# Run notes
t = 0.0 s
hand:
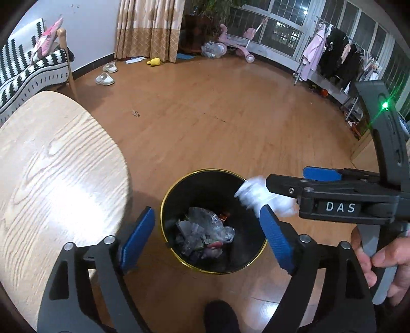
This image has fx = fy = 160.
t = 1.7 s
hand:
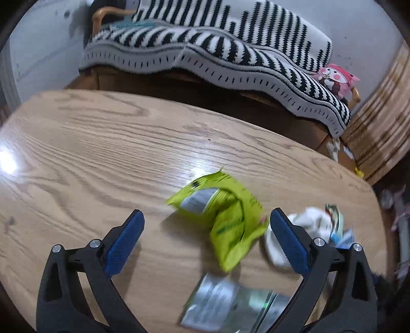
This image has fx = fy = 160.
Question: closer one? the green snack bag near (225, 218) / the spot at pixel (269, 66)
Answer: The green snack bag near (225, 218).

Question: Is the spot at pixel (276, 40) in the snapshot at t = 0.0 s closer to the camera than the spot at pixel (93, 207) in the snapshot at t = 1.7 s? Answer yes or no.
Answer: No.

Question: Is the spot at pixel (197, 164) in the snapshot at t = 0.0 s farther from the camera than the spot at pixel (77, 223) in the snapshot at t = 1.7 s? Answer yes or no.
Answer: Yes.

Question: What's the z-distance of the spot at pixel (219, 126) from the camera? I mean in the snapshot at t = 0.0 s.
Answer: 2.9 feet.

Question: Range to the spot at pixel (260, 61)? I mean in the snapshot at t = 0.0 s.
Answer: 7.6 feet.

